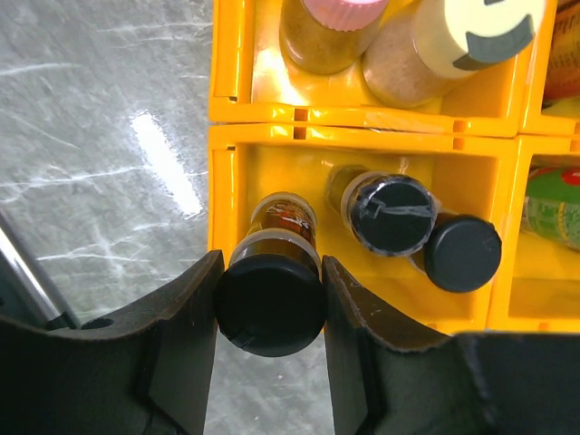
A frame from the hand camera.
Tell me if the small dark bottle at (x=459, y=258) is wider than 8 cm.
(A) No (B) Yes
(A)
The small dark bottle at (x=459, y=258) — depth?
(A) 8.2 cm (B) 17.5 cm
(B)
